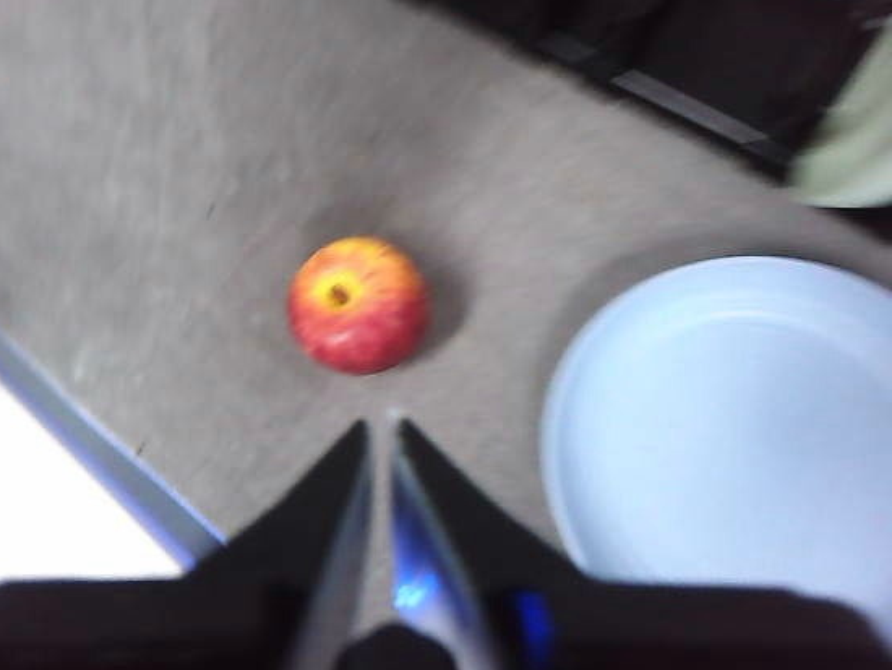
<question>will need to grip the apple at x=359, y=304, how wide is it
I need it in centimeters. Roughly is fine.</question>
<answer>7 cm</answer>
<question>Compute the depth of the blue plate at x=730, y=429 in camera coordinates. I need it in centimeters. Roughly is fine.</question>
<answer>36 cm</answer>
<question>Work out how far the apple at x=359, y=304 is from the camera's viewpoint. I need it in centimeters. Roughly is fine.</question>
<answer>37 cm</answer>
